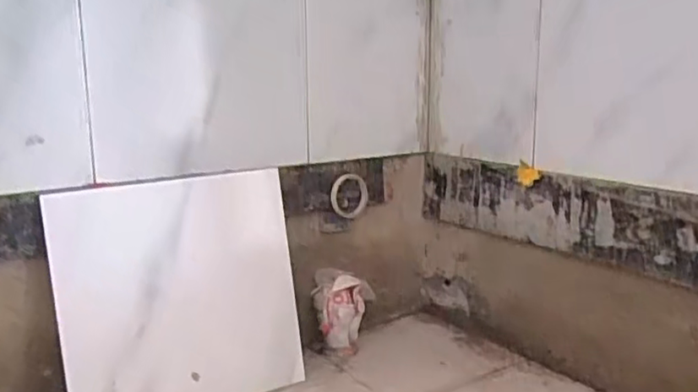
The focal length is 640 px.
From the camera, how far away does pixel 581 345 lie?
3.706 feet

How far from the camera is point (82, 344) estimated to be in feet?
3.504

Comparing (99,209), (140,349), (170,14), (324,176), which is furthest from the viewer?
(170,14)

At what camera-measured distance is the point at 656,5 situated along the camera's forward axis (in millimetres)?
1011

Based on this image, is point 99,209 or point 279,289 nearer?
point 99,209

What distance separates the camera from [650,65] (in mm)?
1168

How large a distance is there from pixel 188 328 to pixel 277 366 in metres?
0.187

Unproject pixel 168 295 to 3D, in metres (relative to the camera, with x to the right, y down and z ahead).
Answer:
(-0.323, 0.178, 1.148)

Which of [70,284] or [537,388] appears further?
[537,388]

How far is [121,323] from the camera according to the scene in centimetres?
110.7

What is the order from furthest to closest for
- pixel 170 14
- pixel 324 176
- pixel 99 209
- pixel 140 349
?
pixel 170 14
pixel 324 176
pixel 140 349
pixel 99 209

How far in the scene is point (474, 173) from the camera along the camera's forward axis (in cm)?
125.4

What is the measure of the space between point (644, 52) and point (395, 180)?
534 millimetres

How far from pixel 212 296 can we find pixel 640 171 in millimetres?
958

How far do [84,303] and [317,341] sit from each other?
17.84 inches

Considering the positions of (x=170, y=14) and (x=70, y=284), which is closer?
(x=70, y=284)

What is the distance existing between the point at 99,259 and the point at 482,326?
2.616 ft

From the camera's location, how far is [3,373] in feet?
3.318

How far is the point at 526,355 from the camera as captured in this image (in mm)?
1227

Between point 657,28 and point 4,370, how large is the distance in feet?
3.921

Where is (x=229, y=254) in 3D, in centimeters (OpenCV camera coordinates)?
(-22.0, 10.8, 118.2)

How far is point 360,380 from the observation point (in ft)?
3.892

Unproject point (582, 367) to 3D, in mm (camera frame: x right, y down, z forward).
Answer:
(414, 305, 1138)
